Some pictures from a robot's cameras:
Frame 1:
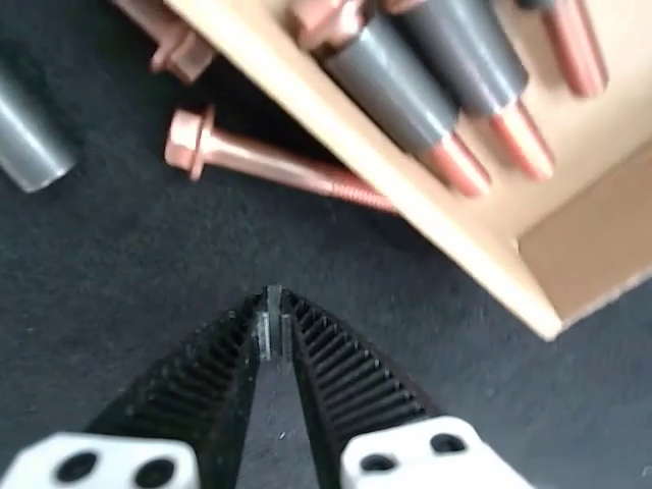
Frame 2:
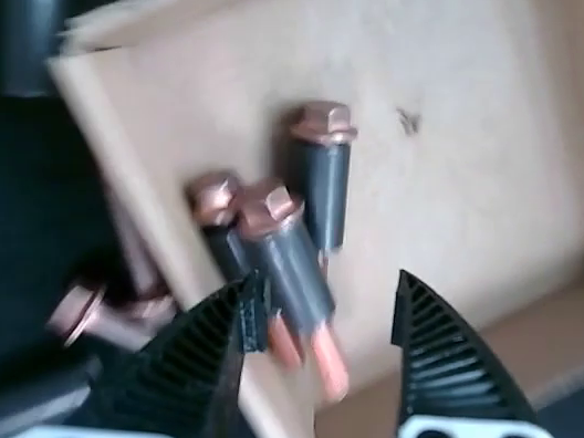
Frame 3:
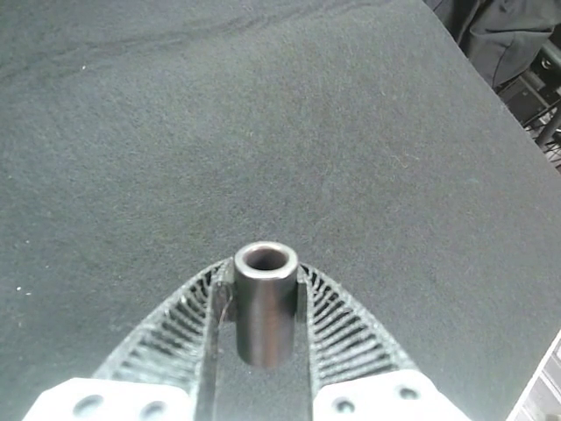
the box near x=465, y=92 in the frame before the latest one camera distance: 184 millimetres.
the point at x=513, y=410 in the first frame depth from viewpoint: 173 millimetres.
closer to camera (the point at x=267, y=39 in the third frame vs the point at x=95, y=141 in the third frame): The point at x=95, y=141 in the third frame.
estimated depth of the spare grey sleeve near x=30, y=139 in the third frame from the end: 123 millimetres.
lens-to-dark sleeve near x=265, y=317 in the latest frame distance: 120 millimetres.
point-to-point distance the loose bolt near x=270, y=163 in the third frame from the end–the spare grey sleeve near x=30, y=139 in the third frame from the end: 63 millimetres.
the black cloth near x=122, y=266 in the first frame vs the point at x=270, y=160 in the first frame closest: The point at x=270, y=160 in the first frame.
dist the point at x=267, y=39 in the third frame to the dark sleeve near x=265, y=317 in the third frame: 259 millimetres.
